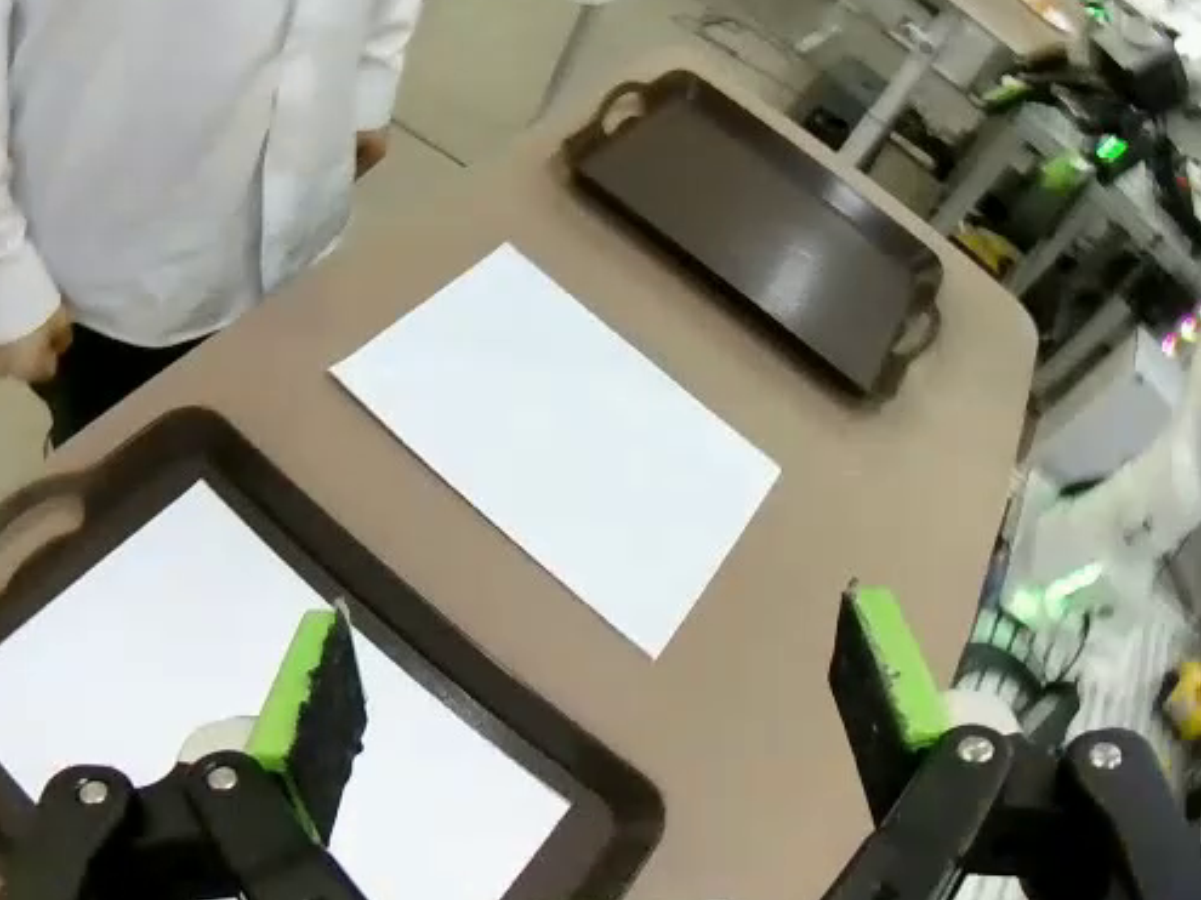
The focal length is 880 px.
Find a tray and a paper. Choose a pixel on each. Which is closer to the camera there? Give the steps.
Tray: pixel (811, 260), depth ≈ 87.3 cm
Paper: pixel (595, 464), depth ≈ 63.2 cm
Comparison: 63.2 < 87.3
Closer to the camera: paper
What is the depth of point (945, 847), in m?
0.072
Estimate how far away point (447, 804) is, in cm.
44.6
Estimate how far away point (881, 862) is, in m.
0.071
